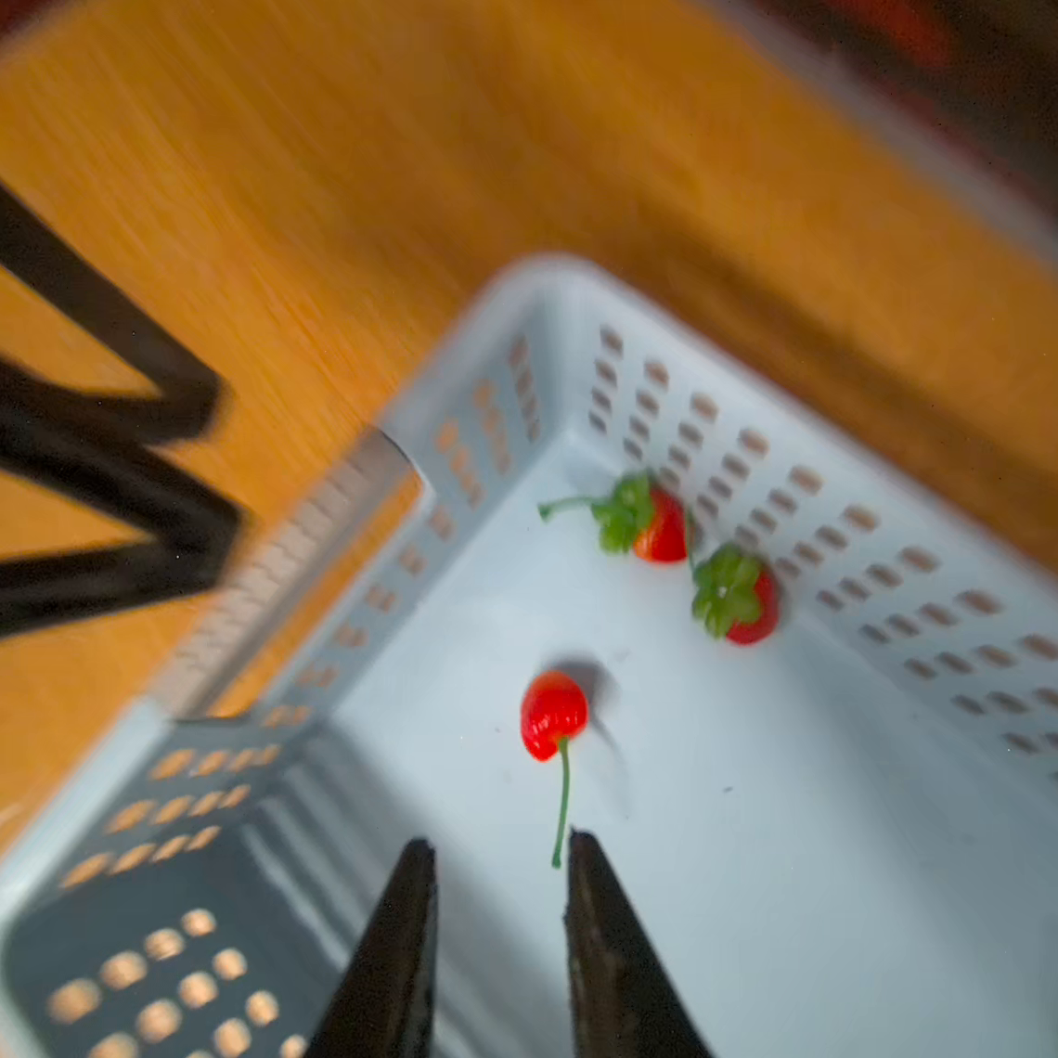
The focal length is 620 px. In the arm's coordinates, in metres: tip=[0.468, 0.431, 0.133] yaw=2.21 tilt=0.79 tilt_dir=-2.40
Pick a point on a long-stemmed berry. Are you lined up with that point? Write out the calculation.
Long-stemmed berry: at (554, 716)
Spot straight below the gripper: (480, 873)
Error right in the picture ≈ 0.014 m
Error up in the picture ≈ 0.024 m
Picture right, in the arm's axes = (cos(yaw), sin(yaw)) = (cos(2.21), sin(2.21)) = (-0.597, 0.803)
Picture up, in the arm's axes = (-sin(yaw), cos(yaw)) = (-0.803, -0.597)
Move = error right · picture right + error up · picture up = 0.014 · (-0.597, 0.803) + 0.024 · (-0.803, -0.597) = (-0.028, -0.003) m
Target = tip + move = (0.468, 0.431) + (-0.028, -0.003) = (0.440, 0.428) m
Length of the move = √((-0.028)² + (-0.003)²) = 0.028 m
Lined up (within 0.02 m)? 0.028 ≥ 0.02, so no
